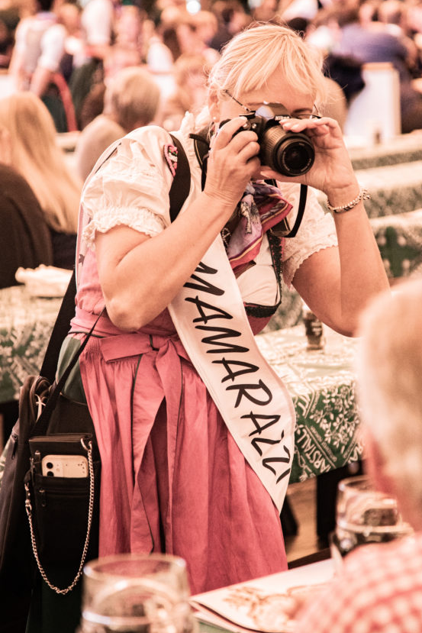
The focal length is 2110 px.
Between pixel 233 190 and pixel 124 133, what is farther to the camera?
pixel 124 133

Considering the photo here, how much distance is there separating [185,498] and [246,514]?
103 mm

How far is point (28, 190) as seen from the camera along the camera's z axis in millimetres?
7471

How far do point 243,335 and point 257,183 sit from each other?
301 millimetres

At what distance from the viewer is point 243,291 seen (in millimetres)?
3318

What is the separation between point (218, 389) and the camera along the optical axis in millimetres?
3261

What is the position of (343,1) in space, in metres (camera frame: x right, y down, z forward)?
(1.41, -3.37, 22.51)

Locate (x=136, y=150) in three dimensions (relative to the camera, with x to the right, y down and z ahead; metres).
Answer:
(-0.11, -0.25, 3.16)

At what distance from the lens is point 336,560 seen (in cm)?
222

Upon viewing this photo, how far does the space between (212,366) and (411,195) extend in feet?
24.1

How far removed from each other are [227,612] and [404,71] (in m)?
16.7

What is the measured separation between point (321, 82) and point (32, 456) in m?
0.73

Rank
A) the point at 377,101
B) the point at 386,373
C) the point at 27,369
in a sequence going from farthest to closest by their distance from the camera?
the point at 377,101 > the point at 27,369 > the point at 386,373

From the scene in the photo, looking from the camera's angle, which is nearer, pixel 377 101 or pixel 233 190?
pixel 233 190

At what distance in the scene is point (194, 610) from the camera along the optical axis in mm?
2380

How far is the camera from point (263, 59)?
3.14 m

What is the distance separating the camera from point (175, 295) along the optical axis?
10.2 ft

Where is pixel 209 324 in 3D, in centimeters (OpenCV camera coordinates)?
(0, 1, 321)

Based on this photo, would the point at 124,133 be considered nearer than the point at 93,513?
No

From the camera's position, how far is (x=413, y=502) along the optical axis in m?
1.65

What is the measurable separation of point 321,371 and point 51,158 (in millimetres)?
3579

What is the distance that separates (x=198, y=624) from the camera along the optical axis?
7.60 ft

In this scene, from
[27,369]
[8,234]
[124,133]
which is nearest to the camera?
[27,369]
